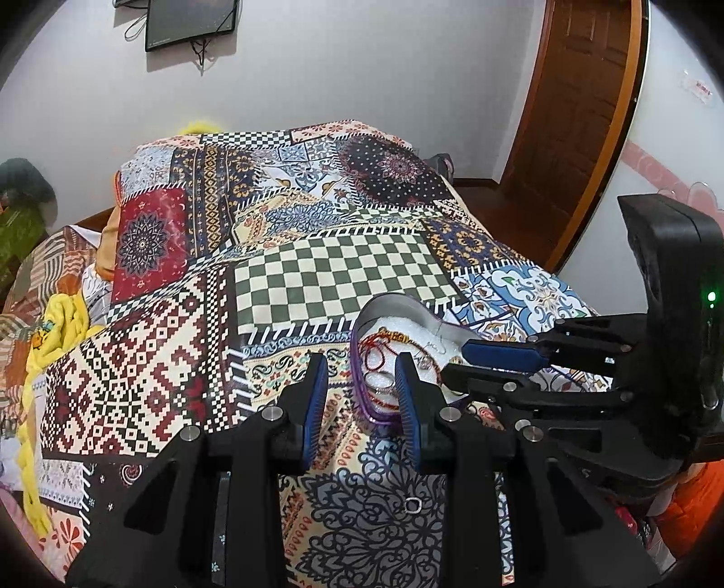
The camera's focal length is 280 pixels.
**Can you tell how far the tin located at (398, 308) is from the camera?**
21.2 cm

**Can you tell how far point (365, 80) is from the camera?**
111.6 cm

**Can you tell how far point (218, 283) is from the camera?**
22.1 cm

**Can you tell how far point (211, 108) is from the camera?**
91.9 cm

